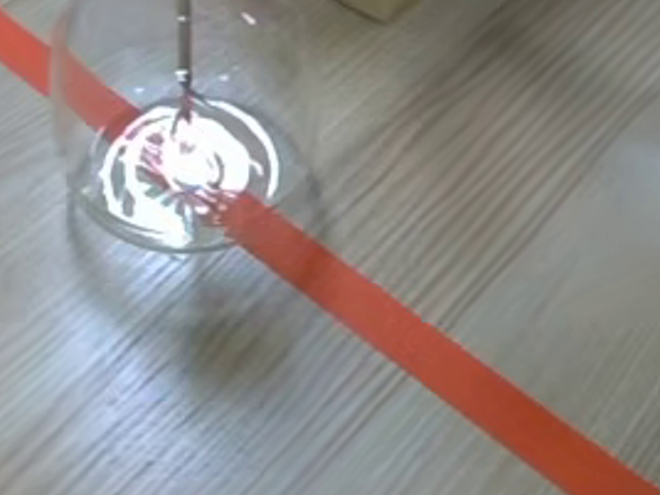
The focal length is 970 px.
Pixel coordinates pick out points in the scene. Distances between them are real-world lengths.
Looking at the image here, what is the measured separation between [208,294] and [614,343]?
0.14 m

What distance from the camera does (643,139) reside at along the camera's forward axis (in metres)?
0.40

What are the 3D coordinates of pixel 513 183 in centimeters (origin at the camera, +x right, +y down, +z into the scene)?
(7.1, -2.6, 38.1)

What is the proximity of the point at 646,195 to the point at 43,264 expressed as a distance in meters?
0.23

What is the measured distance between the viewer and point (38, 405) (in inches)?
12.40

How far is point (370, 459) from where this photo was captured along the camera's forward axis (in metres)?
0.31

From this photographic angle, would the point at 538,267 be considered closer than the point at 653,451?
No

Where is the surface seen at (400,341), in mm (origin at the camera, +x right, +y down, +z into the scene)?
(23, 31, 339)

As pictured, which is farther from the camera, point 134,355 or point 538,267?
point 538,267

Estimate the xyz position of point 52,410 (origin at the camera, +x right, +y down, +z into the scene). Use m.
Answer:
(-0.090, 0.052, 0.314)

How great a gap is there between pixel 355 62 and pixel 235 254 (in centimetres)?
11.0

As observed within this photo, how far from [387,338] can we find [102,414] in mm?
98

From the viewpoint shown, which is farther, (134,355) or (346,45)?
(346,45)

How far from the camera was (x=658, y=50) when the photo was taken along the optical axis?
428 mm

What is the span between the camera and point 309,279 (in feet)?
1.14

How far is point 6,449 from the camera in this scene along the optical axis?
1.004 feet

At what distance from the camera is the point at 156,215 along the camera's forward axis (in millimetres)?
335

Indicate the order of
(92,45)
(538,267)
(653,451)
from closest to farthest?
(92,45) < (653,451) < (538,267)

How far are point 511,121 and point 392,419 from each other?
0.467 ft

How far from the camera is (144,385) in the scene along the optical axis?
1.055ft

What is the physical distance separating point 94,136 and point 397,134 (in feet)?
0.43

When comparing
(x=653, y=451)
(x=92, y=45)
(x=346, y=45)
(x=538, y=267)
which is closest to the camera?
(x=92, y=45)

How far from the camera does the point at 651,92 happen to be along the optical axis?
1.353 feet
